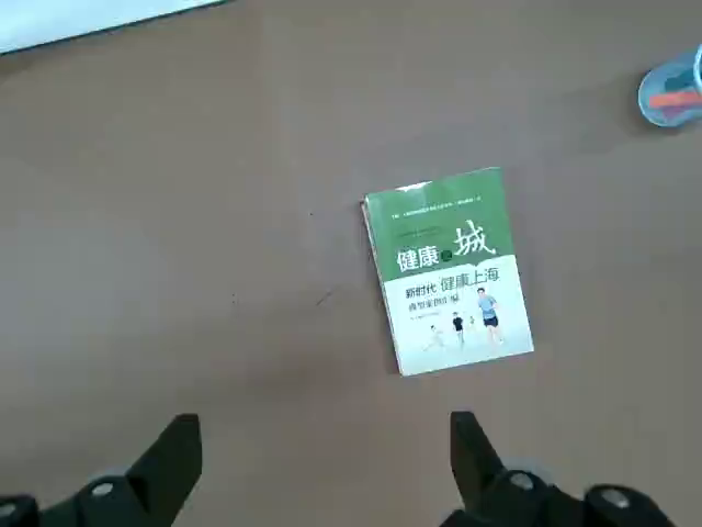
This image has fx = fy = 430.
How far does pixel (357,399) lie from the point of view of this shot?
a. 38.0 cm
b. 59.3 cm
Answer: b
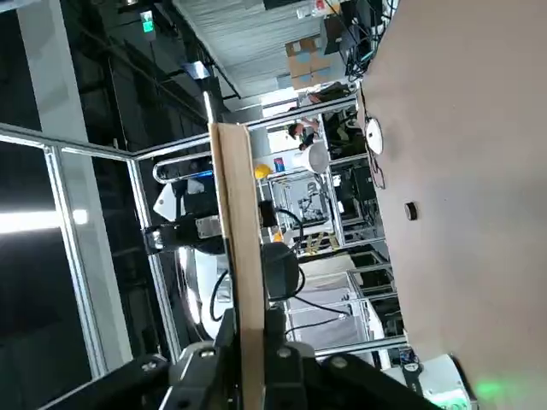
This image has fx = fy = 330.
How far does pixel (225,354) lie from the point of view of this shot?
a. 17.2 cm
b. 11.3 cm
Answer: b
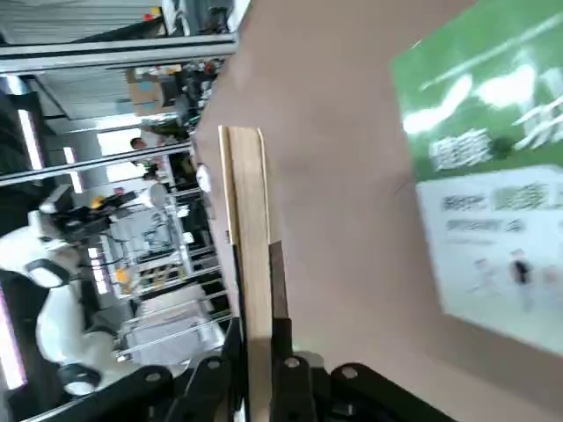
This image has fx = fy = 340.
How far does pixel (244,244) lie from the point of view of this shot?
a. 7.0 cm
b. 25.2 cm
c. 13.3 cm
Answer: c
